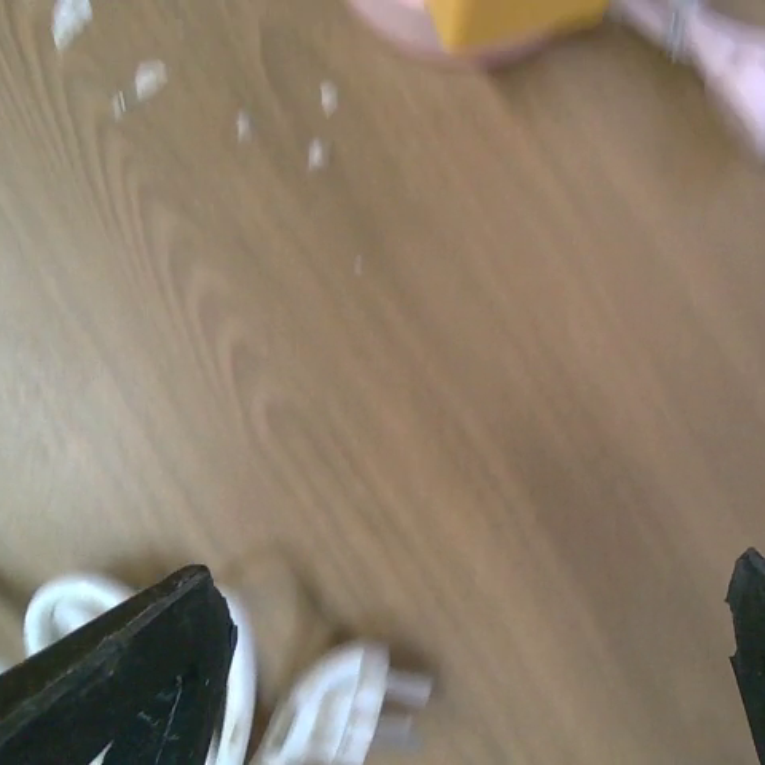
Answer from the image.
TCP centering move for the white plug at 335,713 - left: 0.042 m and down: 0.096 m
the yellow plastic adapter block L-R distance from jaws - left: 0.003 m
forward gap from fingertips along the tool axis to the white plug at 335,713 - 0.050 m
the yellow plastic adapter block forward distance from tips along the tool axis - 0.153 m
